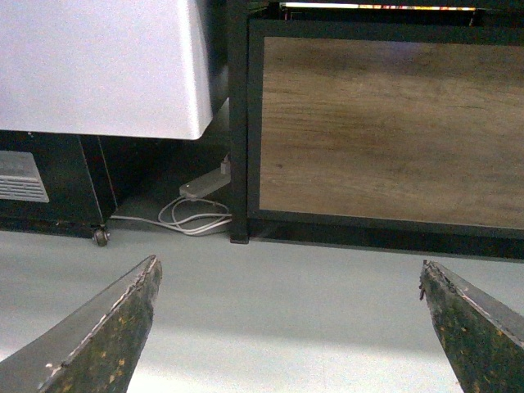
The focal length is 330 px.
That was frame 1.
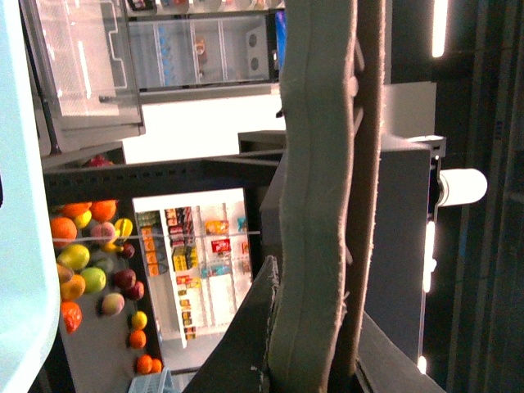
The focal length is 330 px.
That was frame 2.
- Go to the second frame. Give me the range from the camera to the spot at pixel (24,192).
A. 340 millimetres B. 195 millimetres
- B
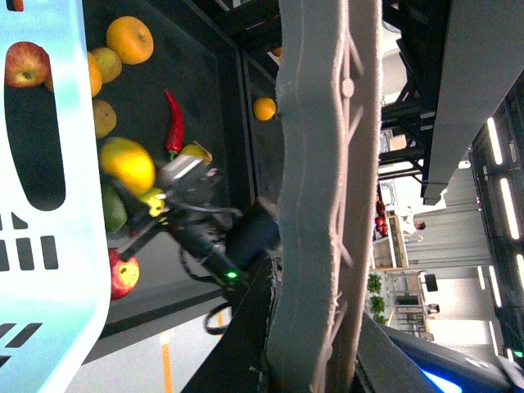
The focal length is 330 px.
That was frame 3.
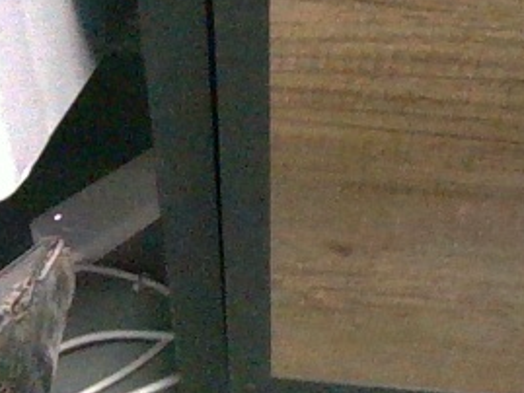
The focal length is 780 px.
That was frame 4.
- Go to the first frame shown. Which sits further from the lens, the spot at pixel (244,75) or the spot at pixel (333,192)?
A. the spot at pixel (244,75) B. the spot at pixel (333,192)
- B
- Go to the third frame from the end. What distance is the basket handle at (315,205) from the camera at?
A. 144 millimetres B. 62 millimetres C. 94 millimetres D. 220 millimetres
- B
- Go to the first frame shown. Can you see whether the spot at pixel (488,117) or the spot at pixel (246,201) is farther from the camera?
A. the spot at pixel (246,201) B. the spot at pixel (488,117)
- A
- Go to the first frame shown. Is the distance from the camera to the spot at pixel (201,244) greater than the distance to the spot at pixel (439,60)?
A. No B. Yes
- B
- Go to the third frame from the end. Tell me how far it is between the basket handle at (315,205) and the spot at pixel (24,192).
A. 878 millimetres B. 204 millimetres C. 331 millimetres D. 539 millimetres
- B
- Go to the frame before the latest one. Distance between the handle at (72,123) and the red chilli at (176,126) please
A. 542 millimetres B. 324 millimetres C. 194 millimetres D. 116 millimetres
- A
